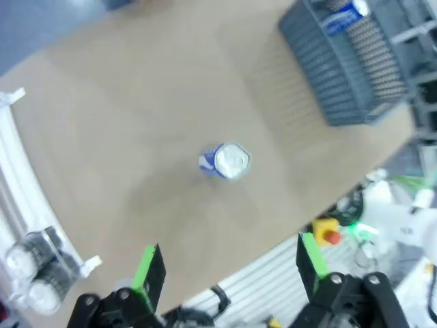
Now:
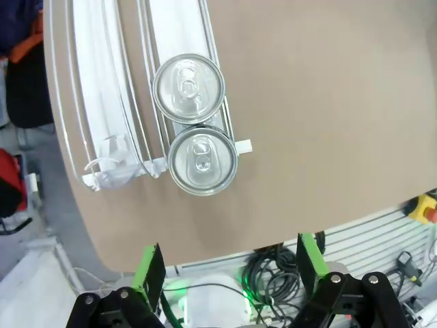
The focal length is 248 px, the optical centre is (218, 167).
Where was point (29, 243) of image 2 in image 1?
out of view
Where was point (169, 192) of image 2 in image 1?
[66, 300]
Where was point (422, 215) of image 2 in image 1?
[323, 241]
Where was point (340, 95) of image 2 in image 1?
[153, 198]
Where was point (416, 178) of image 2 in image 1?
[275, 227]
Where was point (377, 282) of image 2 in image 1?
on the gripper
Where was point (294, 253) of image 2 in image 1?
[203, 311]
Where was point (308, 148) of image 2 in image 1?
[143, 248]
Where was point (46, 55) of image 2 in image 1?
out of view
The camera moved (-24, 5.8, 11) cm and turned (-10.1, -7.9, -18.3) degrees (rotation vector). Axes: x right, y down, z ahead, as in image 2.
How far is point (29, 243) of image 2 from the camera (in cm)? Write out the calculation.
Same point in image 1: out of view, so can't triangulate
Estimated depth: about 129.8 cm
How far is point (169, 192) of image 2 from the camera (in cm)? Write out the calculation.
Same point in image 1: (66, 300)
Lens distortion: too large to triangulate
Estimated depth: about 35.2 cm
